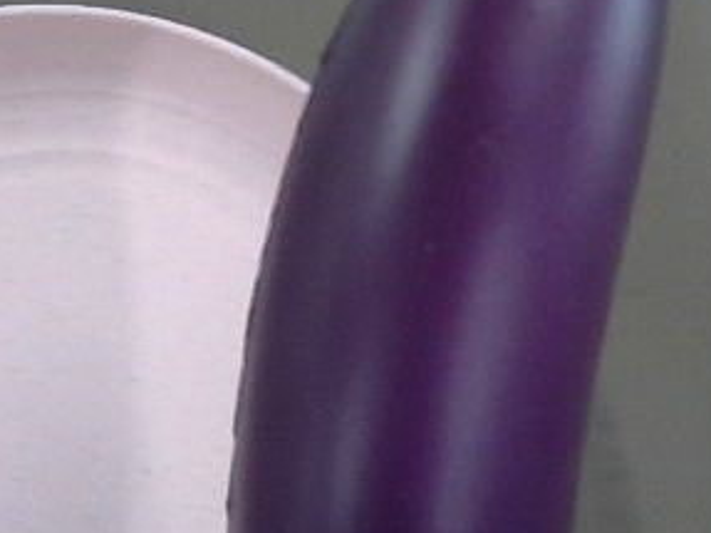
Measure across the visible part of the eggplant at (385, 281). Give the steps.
Physical span ≈ 3.8 cm
Opposite edges: (261, 264), (607, 314)
Span in the image = √((607 - 261)² + (314 - 264)²) = 350 px
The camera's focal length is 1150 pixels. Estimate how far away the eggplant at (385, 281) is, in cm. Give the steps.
Distance from the camera = focal length × physical span / span in the image = 1150 × 3.8 / 350 = 12.5 cm
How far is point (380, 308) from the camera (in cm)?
11.5
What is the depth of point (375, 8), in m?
0.126
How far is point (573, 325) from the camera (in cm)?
12.0
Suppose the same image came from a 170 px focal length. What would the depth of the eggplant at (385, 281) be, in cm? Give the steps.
Distance from the camera = focal length × physical span / span in the image = 170 × 3.8 / 350 = 1.8 cm
